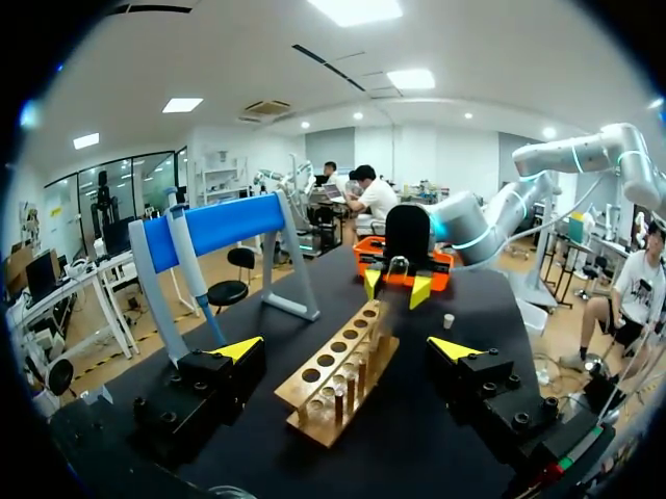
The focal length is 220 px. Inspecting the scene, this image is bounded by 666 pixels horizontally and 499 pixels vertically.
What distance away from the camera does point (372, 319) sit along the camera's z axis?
1.088 feet

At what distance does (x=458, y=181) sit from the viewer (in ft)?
14.653

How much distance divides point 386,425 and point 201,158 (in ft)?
16.608

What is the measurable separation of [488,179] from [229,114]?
19.011 ft

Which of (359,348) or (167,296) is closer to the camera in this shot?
(359,348)

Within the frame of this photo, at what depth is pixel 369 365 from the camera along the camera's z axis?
0.298m

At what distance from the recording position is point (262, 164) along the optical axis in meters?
4.969

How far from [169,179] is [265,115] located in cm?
290.9

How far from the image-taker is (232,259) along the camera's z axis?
1520mm

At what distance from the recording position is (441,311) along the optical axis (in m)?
0.487

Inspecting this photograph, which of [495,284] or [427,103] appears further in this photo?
[427,103]

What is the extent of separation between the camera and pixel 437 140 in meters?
4.341

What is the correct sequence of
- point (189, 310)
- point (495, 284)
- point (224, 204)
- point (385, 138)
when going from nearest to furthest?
point (224, 204)
point (495, 284)
point (189, 310)
point (385, 138)

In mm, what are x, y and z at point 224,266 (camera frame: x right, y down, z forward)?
(-1645, 88, 2726)

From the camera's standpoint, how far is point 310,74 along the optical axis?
2.200m

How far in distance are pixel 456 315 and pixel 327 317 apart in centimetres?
30.3

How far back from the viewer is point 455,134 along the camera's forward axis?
4.088 m

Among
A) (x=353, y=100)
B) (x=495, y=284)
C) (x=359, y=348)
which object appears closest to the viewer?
(x=359, y=348)

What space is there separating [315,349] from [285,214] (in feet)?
0.861

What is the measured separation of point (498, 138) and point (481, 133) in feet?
1.535

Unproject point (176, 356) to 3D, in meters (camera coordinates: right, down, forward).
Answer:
(-0.219, 0.126, 0.207)

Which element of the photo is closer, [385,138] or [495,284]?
[495,284]

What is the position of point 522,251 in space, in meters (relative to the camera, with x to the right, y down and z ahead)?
(3.369, -0.174, 3.166)
